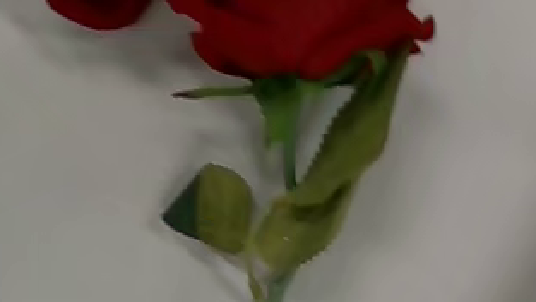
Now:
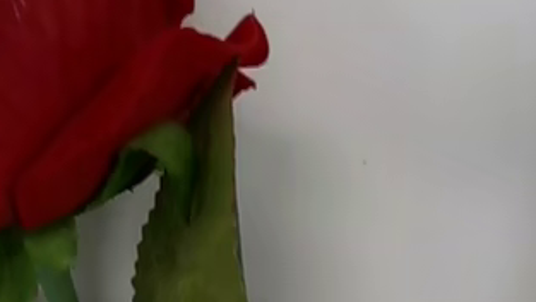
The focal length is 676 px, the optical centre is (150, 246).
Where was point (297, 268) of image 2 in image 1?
[406, 163]
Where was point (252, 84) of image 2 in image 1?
[420, 51]
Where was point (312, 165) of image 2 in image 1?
[433, 112]
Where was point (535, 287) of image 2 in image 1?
[531, 215]
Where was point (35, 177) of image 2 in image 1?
[317, 54]
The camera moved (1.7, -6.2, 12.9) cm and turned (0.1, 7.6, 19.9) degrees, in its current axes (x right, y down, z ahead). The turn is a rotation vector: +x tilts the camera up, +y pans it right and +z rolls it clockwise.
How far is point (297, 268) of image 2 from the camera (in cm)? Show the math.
In image 1: (406, 163)
Lens distortion: small
Corrected for the turn = (406, 163) rotated by (-0.1, -7.6, -19.9) degrees = (268, 103)
Shift in y = 103 - 268 = -165 px
Pixels from centre = 103 - 246 = -143 px
Depth = (focal length * move down - pixels from centre * move ahead) / shift = (676 * (-6.2) - (-143) * 12.9) / (-165) = (-4191.2 - (-1844.7)) / (-165) = -2346.5 / (-165) = 14.2 cm
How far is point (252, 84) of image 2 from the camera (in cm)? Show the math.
In image 1: (420, 51)
Lens distortion: small
Corrected for the turn = (420, 51) rotated by (-0.1, -7.6, -19.9) degrees = (244, -3)
Shift in y = -3 - 84 = -87 px
Pixels from centre = -3 - 246 = -249 px
Depth = (focal length * move down - pixels from centre * move ahead) / shift = (676 * (-6.2) - (-249) * 12.9) / (-87) = (-4191.2 - (-3212.1)) / (-87) = -979.1 / (-87) = 11.3 cm
